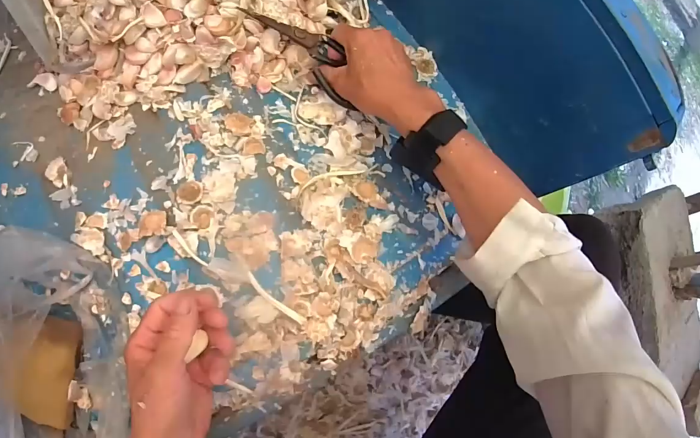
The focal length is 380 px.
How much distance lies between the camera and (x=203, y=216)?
1.073 ft

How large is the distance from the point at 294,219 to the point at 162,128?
0.535 feet

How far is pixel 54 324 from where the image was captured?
0.242m

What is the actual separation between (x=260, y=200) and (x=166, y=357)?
181 mm

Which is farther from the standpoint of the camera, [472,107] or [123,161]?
[472,107]

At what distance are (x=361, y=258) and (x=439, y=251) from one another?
90mm

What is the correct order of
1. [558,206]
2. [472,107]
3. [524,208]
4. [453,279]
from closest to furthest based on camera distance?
1. [524,208]
2. [453,279]
3. [472,107]
4. [558,206]

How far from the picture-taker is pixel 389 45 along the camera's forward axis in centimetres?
32.9

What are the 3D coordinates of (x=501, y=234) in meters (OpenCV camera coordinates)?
(0.109, 0.009, 0.255)

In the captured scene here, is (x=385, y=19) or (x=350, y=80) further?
(x=385, y=19)

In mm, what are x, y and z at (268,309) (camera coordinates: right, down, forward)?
(-70, 80, 320)

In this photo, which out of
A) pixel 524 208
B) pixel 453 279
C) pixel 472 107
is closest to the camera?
pixel 524 208

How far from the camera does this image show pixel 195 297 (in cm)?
24.5

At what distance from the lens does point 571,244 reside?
0.254 m

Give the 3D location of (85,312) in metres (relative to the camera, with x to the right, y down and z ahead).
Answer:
(-0.232, 0.083, 0.267)

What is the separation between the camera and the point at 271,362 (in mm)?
315

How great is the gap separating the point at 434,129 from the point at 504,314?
6.07 inches

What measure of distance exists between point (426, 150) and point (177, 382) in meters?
0.260

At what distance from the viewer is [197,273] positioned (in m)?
0.319

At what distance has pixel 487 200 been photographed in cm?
29.1

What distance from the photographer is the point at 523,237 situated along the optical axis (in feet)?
0.824

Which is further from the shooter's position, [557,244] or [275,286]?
[275,286]

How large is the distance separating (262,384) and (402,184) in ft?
0.797
